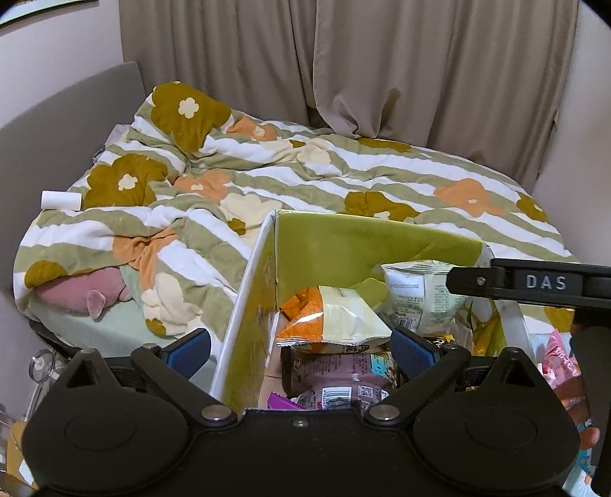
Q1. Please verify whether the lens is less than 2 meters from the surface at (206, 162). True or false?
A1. True.

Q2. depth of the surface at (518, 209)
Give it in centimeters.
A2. The depth is 86 centimeters.

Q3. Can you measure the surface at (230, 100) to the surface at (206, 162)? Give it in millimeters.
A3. I'd say 517 millimeters.

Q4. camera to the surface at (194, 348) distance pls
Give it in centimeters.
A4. About 12 centimeters.

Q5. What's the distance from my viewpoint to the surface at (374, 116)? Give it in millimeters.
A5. Somewhere near 1084 millimeters.

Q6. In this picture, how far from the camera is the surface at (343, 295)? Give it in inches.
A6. That's 10 inches.

